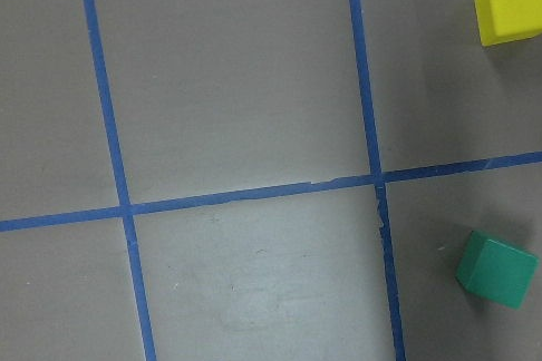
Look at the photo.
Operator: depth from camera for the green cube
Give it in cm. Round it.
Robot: 45 cm
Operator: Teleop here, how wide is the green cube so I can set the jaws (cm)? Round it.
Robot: 6 cm
